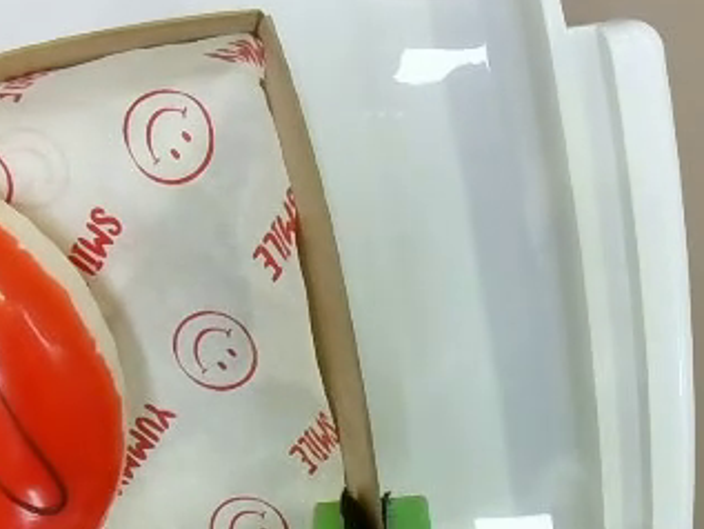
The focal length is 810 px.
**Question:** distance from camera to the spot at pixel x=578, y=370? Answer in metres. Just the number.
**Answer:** 0.182

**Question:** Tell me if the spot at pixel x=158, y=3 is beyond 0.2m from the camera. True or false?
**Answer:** false

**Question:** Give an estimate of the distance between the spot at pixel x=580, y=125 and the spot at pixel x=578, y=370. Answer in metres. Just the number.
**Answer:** 0.058

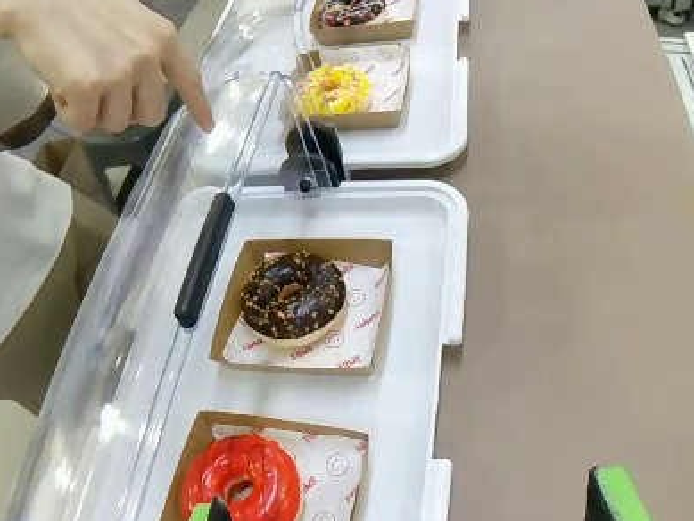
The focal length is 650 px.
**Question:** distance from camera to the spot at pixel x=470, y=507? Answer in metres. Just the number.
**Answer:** 0.450

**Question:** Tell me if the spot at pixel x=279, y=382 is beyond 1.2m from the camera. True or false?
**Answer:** false

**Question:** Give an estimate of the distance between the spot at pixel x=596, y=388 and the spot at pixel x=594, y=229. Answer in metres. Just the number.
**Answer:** 0.181

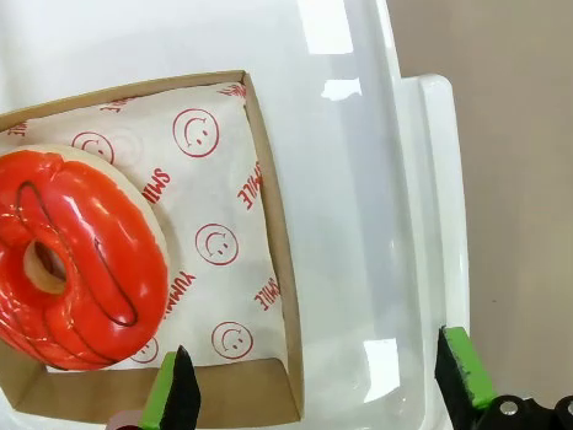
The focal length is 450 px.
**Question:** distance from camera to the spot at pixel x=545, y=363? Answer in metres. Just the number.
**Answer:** 0.220

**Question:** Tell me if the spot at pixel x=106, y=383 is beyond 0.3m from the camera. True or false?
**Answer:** false

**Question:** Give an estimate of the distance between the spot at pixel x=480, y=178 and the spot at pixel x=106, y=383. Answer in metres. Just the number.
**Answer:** 0.191

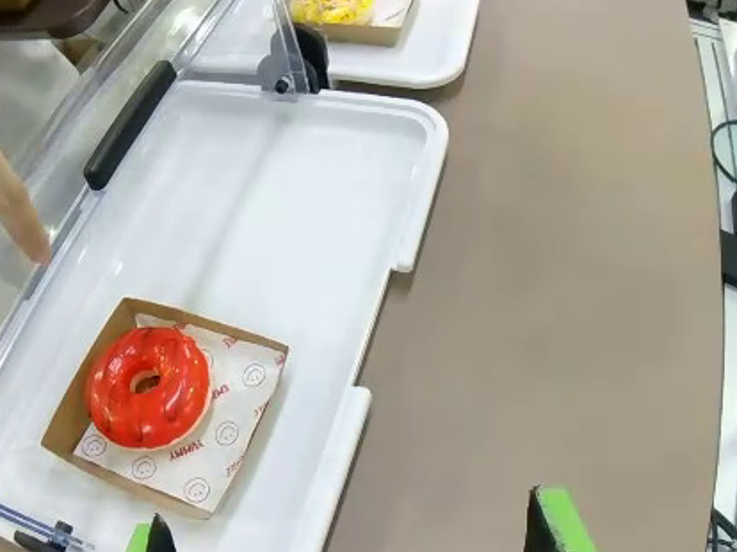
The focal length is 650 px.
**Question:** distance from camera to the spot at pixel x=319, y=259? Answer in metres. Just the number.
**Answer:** 0.505

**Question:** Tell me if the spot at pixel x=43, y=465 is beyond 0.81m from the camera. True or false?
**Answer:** false

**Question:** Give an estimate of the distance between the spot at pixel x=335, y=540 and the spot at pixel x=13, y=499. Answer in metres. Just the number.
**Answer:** 0.219

